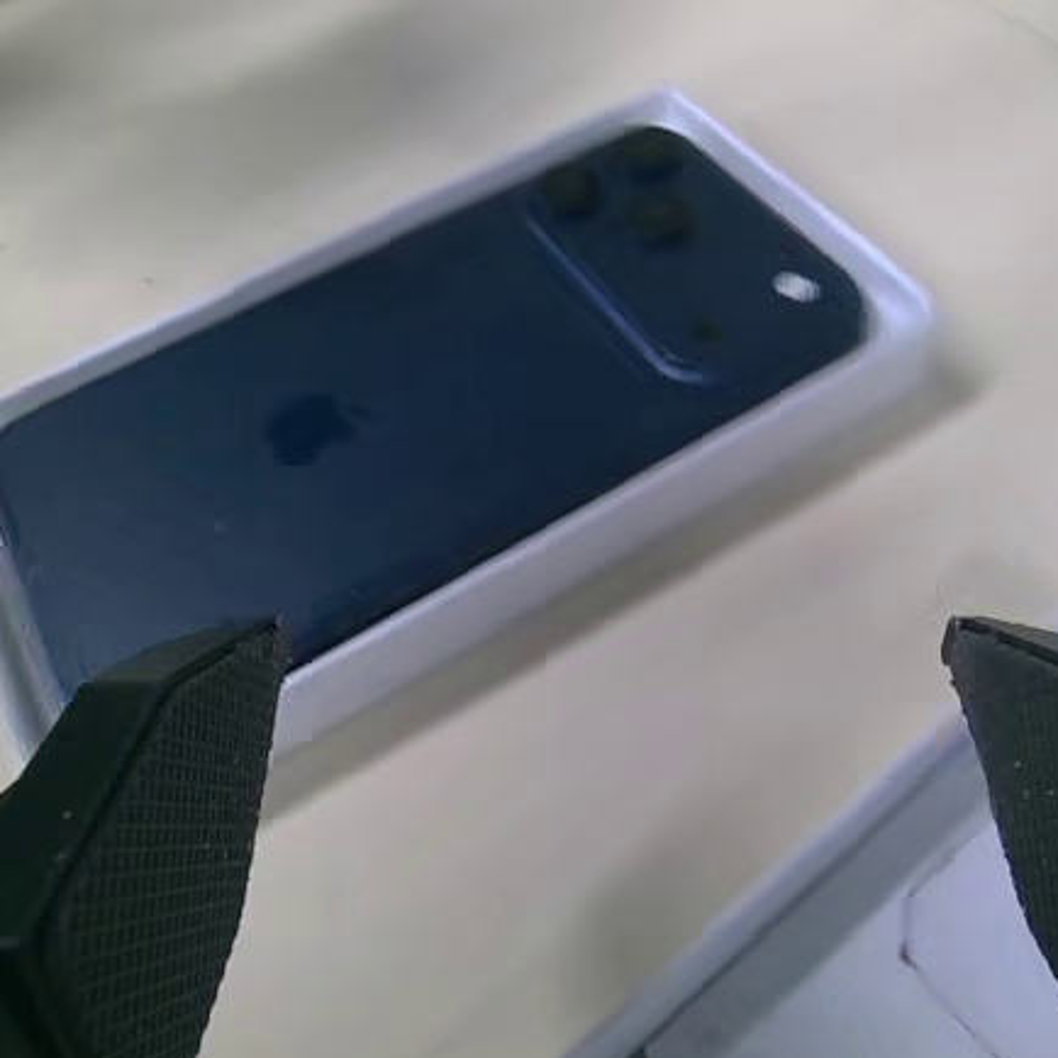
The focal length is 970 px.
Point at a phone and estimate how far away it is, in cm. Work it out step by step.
Location: (320, 457)
Edge pixels: (25, 604), (806, 237)
Size in the image = sqrt((806 - 25)^2 + (604 - 237)^2) = 863 px
Actual size: about 16.2 cm
Distance from the camera = focal length * actual size / size in the image = 970 * 16.2 / 863 = 18.2 cm
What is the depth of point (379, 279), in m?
0.200
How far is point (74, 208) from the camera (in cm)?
25.3
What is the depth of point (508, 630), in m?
0.174
